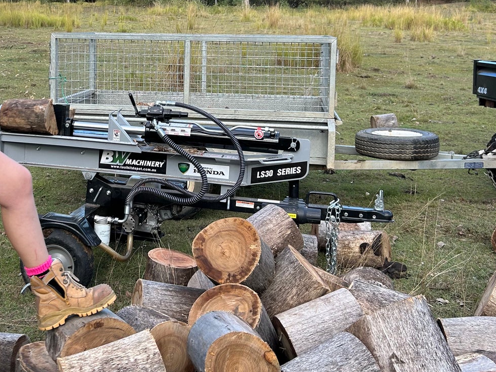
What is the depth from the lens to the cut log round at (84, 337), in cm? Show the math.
Edges: (45, 344), (122, 319)
True size parallel to the image plane ≈ 32.9 cm
Size in pixels = sqrt((122 - 45)^2 + (344 - 319)^2) = 81 px
Focal length ≈ 740 px
Distance = focal length * true size / size in pixels = 740 * 32.9 / 81 = 300.6 cm
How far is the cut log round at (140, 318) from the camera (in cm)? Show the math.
Edges: (117, 312), (170, 319)
True size parallel to the image plane ≈ 24.0 cm
Size in pixels = sqrt((170 - 117)^2 + (319 - 312)^2) = 53 px
Distance = focal length * true size / size in pixels = 740 * 24.0 / 53 = 335.1 cm
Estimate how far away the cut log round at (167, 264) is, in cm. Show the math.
Edges: (147, 259), (197, 269)
True size parallel to the image plane ≈ 28.1 cm
Size in pixels = sqrt((197 - 147)^2 + (269 - 259)^2) = 51 px
Distance = focal length * true size / size in pixels = 740 * 28.1 / 51 = 407.7 cm
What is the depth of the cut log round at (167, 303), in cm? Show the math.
Edges: (133, 292), (192, 305)
True size parallel to the image plane ≈ 29.7 cm
Size in pixels = sqrt((192 - 133)^2 + (305 - 292)^2) = 60 px
Distance = focal length * true size / size in pixels = 740 * 29.7 / 60 = 366.3 cm
